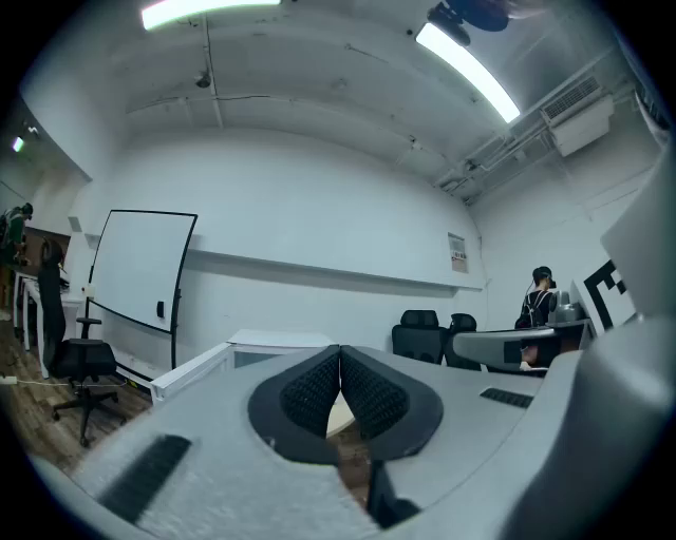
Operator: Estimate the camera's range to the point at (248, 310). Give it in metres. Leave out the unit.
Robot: 1.21
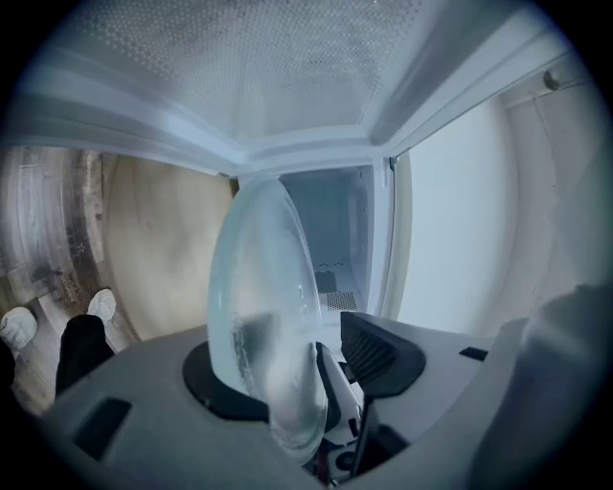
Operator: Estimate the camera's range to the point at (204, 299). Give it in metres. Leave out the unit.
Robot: 0.15
